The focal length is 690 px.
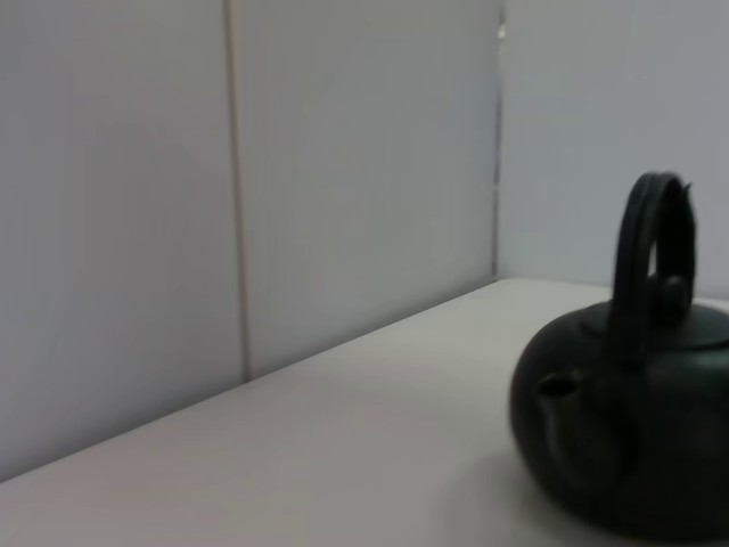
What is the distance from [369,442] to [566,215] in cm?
46.4

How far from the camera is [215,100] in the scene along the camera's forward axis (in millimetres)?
472

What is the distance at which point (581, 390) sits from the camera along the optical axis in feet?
0.88

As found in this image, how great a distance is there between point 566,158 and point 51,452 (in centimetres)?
59.3

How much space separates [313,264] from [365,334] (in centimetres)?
10.3

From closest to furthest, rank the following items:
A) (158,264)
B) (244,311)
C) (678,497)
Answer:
(678,497), (158,264), (244,311)

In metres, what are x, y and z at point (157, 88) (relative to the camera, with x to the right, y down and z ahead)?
(-0.124, -0.117, 0.436)

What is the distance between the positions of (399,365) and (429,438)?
0.13 meters

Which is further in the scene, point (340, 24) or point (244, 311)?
point (340, 24)

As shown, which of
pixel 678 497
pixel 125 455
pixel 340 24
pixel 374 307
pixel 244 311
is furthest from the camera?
pixel 374 307

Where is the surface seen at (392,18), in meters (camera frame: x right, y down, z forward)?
(0.031, -0.228, 0.618)

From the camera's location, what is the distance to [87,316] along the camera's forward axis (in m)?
0.42

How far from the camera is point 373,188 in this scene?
62.4 centimetres

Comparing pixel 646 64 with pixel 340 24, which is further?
pixel 646 64

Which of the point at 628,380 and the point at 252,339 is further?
the point at 252,339

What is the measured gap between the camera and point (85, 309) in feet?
1.36

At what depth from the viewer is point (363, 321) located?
0.64 metres

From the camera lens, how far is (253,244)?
1.686ft

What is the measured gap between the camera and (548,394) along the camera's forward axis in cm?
26.2

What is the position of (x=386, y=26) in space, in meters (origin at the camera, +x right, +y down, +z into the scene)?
(0.026, -0.219, 0.613)

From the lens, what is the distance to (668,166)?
712 millimetres

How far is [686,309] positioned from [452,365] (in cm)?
23.8

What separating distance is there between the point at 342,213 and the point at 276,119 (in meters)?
0.11
